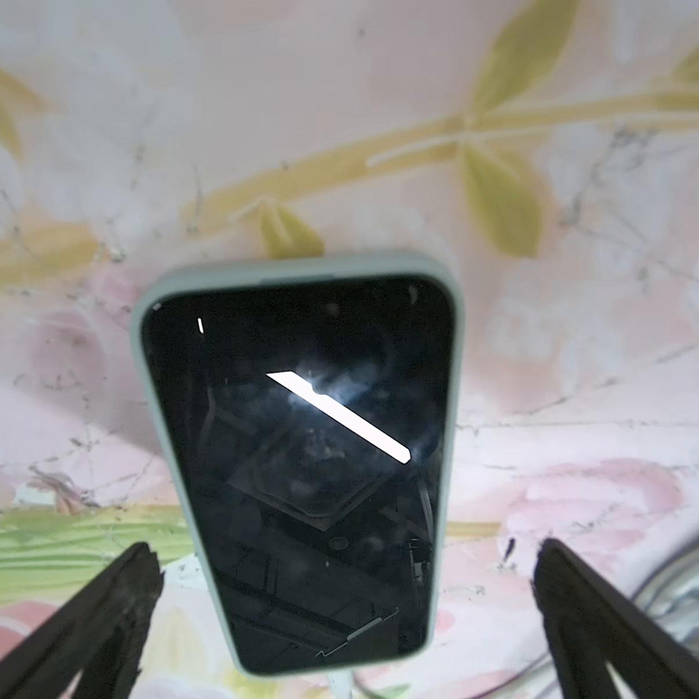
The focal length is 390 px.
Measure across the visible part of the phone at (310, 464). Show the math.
Real size ≈ 7.3 cm
Opposite edges: (174, 478), (450, 450)
Size in pixels = √((450 - 174)² + (478 - 450)²) = 277 px
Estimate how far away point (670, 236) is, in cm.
9.9
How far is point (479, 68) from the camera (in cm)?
7.8
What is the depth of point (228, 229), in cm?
8.7
